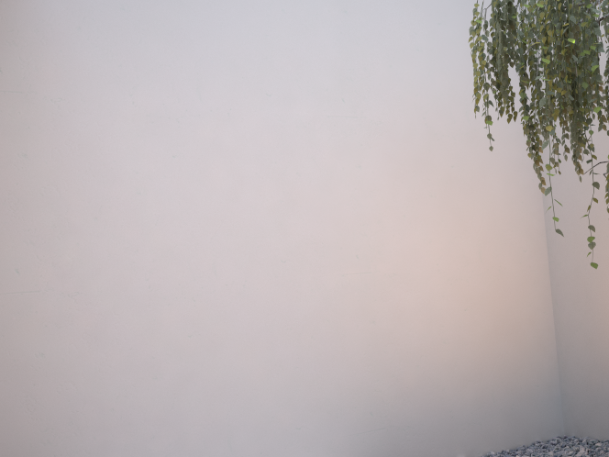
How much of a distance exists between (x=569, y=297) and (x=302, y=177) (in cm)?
178

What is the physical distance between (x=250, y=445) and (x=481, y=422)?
1362 mm

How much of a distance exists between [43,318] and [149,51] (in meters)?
1.35

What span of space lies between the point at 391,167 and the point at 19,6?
6.03 ft

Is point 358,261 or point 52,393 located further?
point 358,261

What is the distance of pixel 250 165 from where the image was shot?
4.32m

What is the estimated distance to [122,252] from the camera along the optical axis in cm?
405

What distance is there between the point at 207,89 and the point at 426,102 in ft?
4.03

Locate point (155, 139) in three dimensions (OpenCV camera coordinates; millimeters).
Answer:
(-676, -414, 4188)

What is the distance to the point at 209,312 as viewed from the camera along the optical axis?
162 inches

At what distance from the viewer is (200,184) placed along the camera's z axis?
4217 millimetres

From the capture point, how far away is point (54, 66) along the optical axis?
4099 millimetres

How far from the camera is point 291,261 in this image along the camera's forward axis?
4.31 m

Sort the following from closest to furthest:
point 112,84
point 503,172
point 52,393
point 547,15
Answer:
point 547,15 → point 52,393 → point 112,84 → point 503,172

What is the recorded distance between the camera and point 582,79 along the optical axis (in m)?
2.67

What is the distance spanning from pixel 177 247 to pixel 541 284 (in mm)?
2187

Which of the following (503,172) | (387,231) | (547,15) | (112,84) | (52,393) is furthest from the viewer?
(503,172)

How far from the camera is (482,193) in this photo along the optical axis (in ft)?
15.7

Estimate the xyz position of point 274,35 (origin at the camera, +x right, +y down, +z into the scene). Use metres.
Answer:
(-0.15, -1.01, 4.48)

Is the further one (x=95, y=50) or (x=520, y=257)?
(x=520, y=257)

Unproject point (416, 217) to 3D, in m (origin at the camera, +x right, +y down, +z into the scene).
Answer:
(0.63, -0.07, 4.59)

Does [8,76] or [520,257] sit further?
[520,257]

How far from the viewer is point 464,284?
463 centimetres
